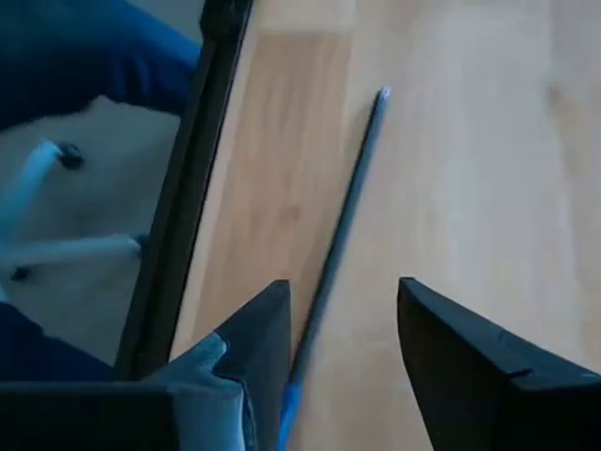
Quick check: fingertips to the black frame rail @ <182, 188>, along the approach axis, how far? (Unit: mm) Around 74mm to go.
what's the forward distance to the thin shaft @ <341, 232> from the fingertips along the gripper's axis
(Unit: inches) Roughly 2.0in.
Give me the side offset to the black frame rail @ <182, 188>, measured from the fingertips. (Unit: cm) Should be 6.5cm left.
